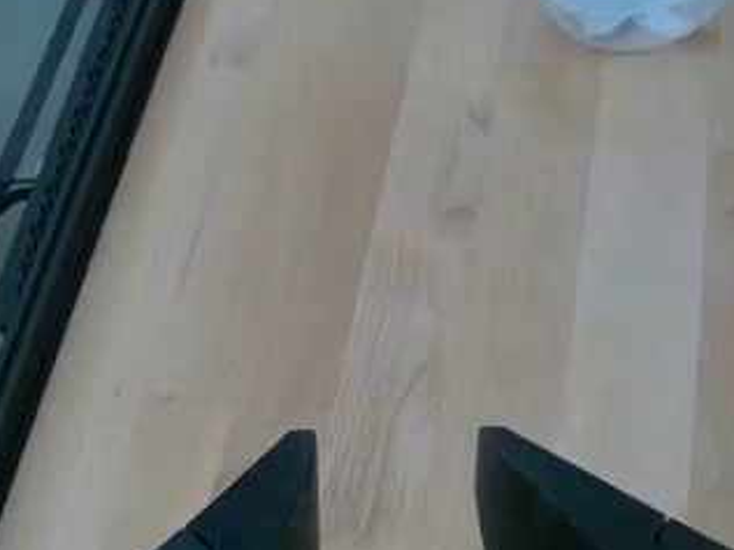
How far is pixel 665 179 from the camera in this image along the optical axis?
1.060ft

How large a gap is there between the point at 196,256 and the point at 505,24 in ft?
0.634

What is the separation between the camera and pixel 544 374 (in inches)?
11.89

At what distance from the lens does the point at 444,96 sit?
377 mm

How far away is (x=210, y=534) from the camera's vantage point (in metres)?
0.070

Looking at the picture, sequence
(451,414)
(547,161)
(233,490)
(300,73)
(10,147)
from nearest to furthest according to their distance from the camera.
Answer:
1. (233,490)
2. (451,414)
3. (547,161)
4. (300,73)
5. (10,147)

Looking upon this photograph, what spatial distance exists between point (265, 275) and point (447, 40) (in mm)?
151

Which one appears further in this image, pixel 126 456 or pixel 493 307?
pixel 126 456

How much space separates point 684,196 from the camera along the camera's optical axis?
12.50 inches

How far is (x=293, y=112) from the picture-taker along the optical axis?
403 mm

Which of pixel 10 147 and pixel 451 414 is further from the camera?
pixel 10 147

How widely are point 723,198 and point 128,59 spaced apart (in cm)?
32.7

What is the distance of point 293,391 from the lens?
0.333 m

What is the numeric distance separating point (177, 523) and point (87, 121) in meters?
0.236

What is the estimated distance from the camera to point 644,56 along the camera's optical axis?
0.352 metres

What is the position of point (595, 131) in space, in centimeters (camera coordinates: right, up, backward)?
(10.0, 6.3, -34.3)

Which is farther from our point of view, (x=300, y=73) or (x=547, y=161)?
(x=300, y=73)

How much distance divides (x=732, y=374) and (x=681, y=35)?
0.508 ft

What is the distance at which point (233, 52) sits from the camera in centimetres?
43.9

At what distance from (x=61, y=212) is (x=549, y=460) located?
0.367 metres

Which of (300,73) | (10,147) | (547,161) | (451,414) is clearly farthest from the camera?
(10,147)

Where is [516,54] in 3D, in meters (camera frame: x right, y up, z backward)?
(0.071, 0.106, -0.374)

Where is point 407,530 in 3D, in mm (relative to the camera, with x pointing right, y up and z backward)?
(16, -101, -291)
